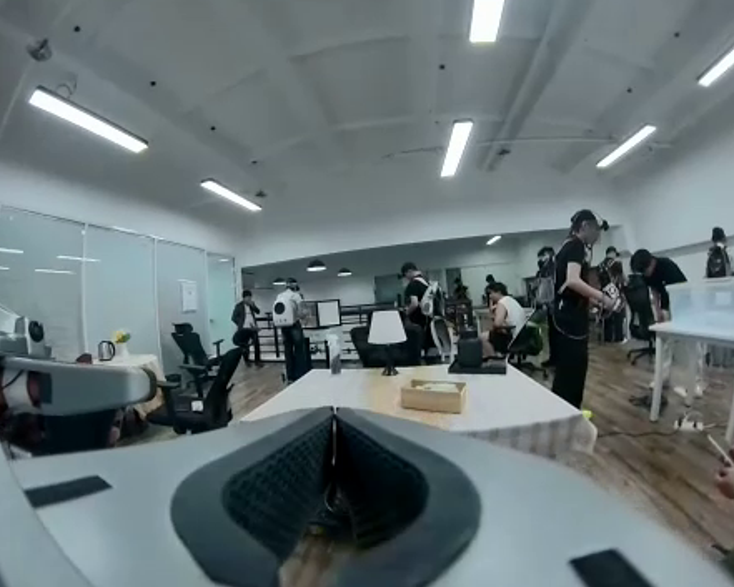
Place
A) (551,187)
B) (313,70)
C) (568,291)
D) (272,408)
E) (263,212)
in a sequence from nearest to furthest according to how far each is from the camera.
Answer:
(272,408) < (568,291) < (313,70) < (551,187) < (263,212)

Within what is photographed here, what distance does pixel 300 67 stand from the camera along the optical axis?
2115 millimetres

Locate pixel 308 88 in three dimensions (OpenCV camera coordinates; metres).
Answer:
(-0.641, -2.457, 2.451)

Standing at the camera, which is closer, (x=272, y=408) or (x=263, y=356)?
(x=272, y=408)

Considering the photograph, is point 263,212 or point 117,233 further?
point 263,212

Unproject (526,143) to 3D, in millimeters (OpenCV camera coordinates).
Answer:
(2688, -2432, 3477)

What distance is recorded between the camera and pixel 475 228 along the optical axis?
430.1 cm

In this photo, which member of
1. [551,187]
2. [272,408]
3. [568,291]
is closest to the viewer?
[272,408]

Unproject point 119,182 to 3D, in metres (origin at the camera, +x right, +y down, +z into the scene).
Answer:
(-3.339, -1.539, 2.299)

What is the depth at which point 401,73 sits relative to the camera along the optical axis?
93.31 inches

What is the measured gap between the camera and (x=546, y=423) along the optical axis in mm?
675

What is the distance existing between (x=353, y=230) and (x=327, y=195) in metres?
0.921

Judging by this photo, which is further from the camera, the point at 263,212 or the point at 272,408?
the point at 263,212

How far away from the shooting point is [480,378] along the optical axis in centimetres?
117.8

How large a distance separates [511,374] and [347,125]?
3.641 m

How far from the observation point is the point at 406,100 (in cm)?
281.0

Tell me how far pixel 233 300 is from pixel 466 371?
487.4 centimetres

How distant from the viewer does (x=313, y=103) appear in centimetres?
271.6

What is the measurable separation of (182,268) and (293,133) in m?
2.800

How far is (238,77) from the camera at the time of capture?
2.024m

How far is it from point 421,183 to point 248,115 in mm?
3129

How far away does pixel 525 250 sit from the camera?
6.010 meters

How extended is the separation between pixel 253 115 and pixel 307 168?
61.36 inches
